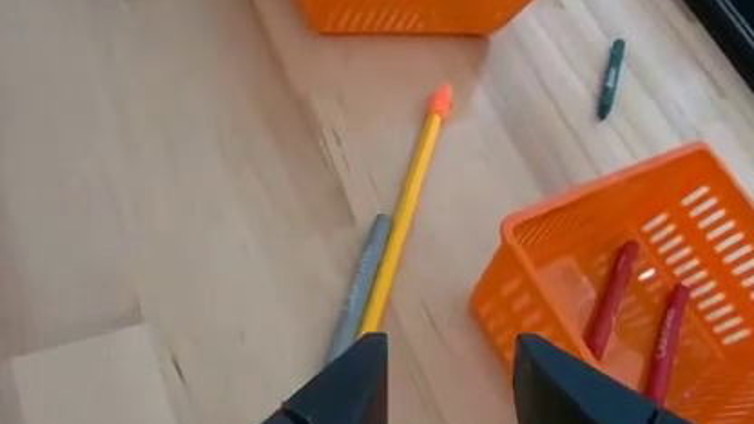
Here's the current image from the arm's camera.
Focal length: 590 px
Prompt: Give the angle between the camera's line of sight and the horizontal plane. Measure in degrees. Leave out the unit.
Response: 51

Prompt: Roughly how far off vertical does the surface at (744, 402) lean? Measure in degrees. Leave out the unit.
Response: 8

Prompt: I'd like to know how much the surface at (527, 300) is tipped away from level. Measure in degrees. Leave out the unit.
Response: 78

